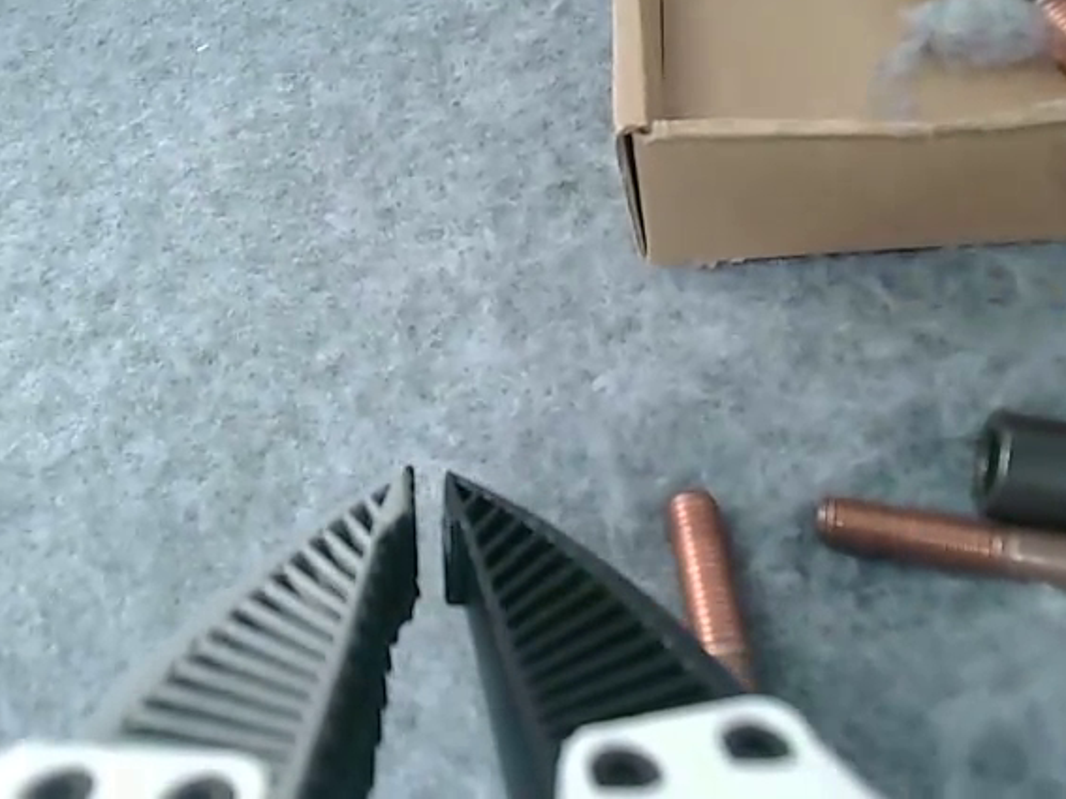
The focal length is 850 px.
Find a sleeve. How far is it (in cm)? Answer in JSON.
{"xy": [1046, 472], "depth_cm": 14.1}
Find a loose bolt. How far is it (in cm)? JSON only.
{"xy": [711, 583], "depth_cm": 15.0}
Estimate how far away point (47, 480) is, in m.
0.21
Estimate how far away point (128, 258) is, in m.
0.23
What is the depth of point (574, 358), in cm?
18.7
